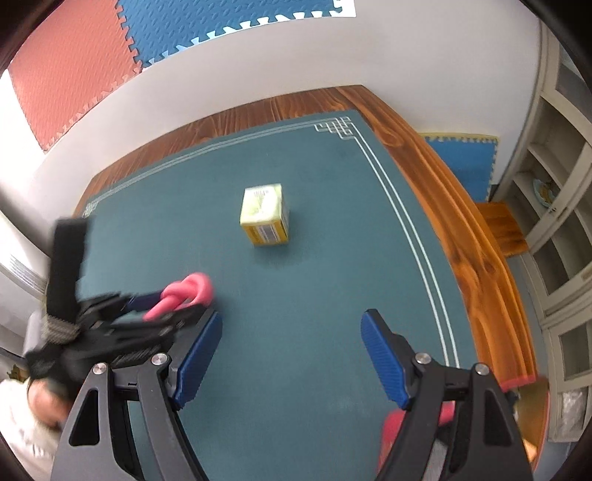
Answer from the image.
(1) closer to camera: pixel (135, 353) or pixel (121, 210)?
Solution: Going with pixel (135, 353).
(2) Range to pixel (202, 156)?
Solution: It's 41.0 cm away.
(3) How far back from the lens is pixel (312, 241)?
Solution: About 26.1 cm from the camera.
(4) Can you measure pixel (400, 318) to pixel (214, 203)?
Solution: About 29.1 cm apart.
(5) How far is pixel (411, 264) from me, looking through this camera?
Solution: About 22.5 cm from the camera.
